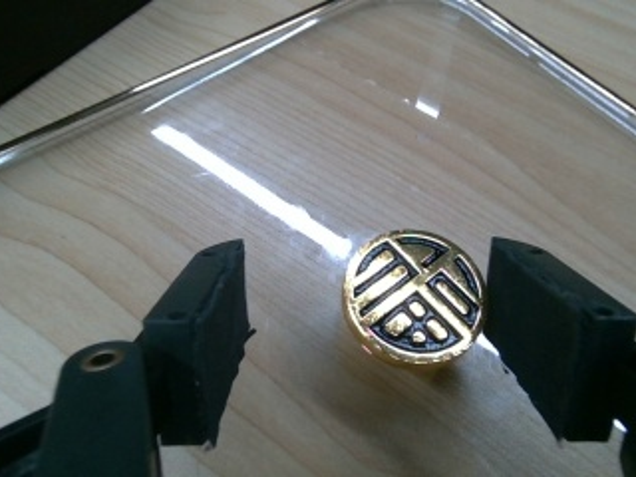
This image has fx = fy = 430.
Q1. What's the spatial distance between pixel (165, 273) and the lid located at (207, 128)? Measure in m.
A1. roughly 0.059 metres

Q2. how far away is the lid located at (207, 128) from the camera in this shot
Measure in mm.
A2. roughly 159 millimetres

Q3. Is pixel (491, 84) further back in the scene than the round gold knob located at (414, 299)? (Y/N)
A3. Y

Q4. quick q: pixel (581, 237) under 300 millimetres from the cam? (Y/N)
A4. Y

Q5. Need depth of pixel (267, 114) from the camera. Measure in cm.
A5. roughly 16.3 centimetres

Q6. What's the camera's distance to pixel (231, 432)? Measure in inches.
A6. roughly 4.3 inches

